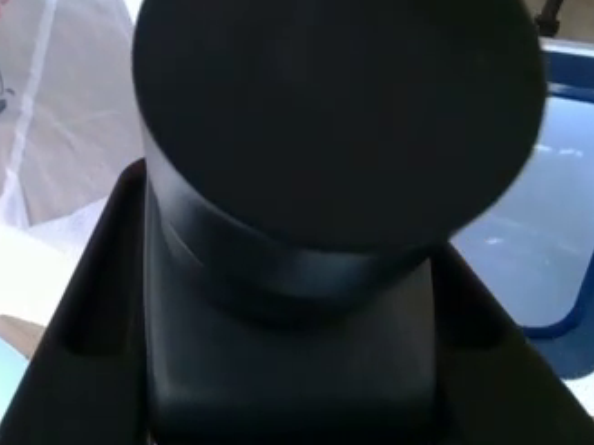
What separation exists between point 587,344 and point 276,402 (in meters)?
0.128

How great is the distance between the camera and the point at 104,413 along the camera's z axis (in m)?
0.072

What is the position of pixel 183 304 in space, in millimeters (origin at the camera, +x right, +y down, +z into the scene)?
(-15, 11, 75)

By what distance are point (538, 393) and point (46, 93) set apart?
1.026 feet

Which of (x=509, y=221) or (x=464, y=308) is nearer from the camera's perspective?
(x=464, y=308)

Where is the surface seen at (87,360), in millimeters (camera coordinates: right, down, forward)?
(-28, 19, 77)

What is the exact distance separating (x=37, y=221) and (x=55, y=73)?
0.089m

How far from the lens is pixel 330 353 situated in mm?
77

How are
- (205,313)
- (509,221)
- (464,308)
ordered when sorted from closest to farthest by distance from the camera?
(205,313), (464,308), (509,221)

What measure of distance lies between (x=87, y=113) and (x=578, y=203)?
9.54 inches

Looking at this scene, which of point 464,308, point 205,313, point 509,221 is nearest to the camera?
point 205,313

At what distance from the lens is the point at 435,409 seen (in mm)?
82

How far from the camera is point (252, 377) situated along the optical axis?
7.5 centimetres

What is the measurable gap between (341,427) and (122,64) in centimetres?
26.3

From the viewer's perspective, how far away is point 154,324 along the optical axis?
0.246 feet

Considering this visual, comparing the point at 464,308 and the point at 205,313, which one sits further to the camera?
the point at 464,308

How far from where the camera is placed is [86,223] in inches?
12.66

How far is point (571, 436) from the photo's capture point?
0.258 ft

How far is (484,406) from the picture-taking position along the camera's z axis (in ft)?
0.264

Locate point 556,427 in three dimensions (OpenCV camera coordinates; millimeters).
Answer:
(32, 25, 79)

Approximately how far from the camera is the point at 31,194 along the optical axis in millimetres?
336

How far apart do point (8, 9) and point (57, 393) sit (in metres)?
0.326
